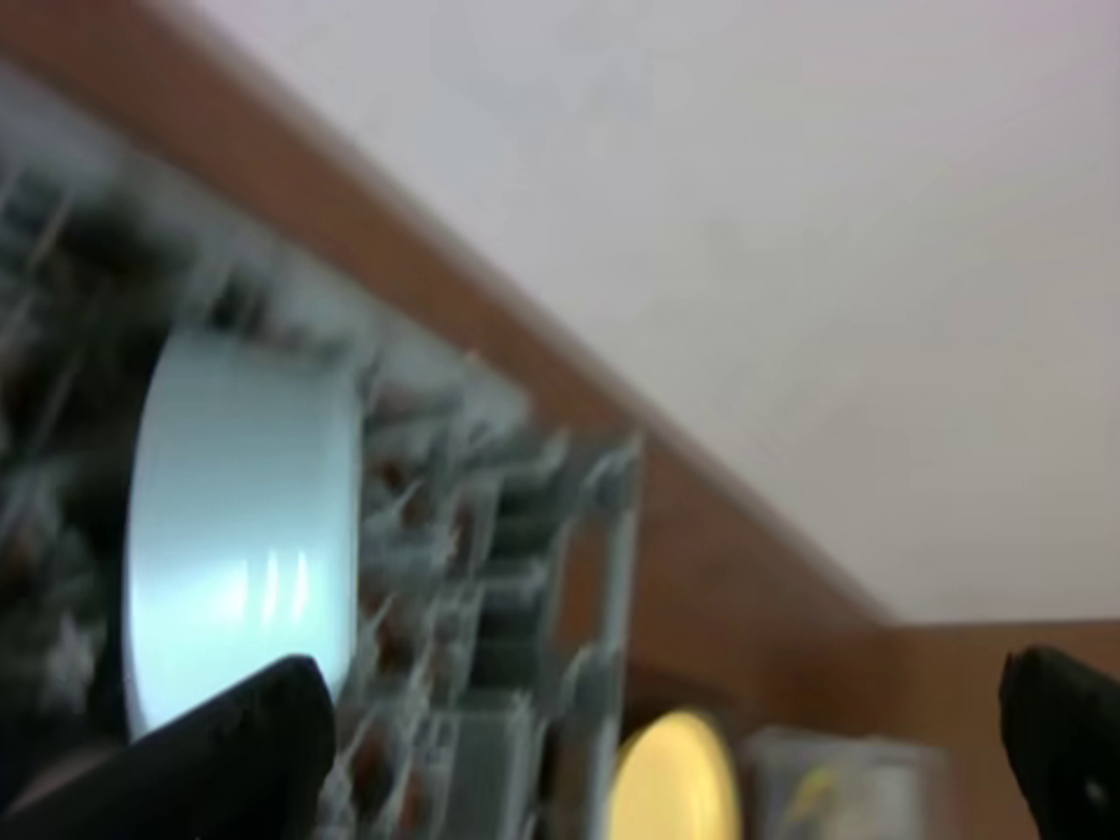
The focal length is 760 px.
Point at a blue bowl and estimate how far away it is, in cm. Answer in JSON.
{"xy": [234, 549], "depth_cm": 18.9}
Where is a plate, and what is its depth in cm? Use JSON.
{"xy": [677, 782], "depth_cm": 55.2}
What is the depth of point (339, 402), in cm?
22.5
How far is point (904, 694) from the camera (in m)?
1.144
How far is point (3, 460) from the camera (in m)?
0.230
